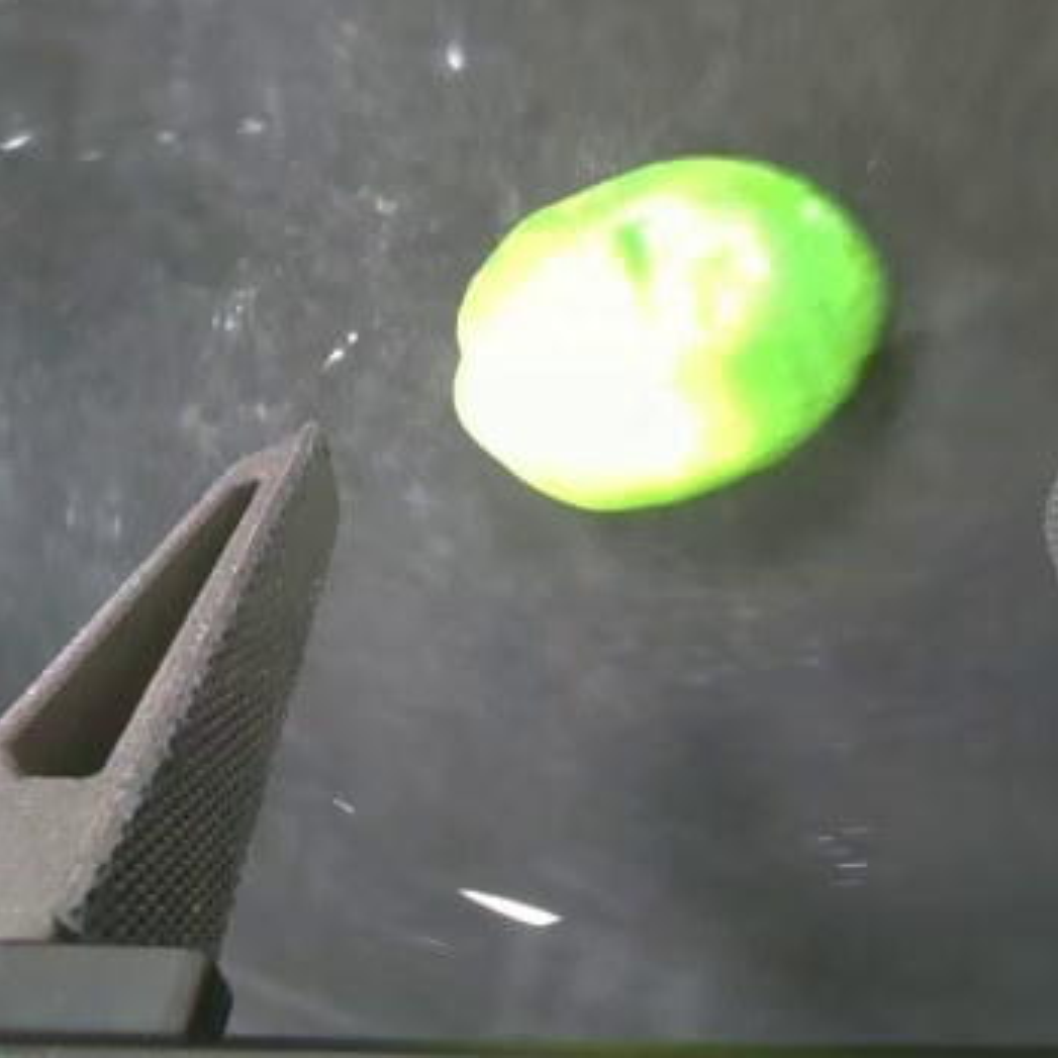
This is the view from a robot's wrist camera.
Q: Do you know how wide the green fruit is?
A: 58 millimeters
Q: how long is the thing, the green fruit
A: 84 millimeters
Q: Estimate the distance between the camera and the green fruit.
A: 169 millimeters
